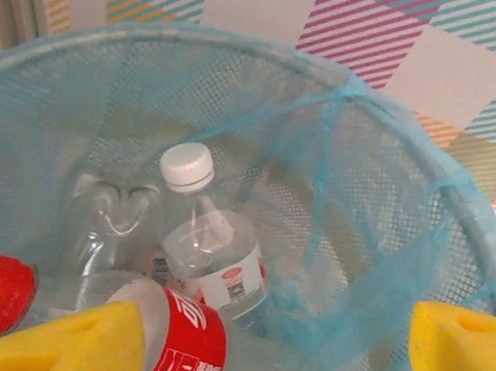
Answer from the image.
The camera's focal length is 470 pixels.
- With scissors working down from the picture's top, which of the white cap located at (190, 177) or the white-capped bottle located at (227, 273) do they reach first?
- the white cap
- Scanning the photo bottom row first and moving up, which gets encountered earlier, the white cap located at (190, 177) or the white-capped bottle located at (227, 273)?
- the white-capped bottle
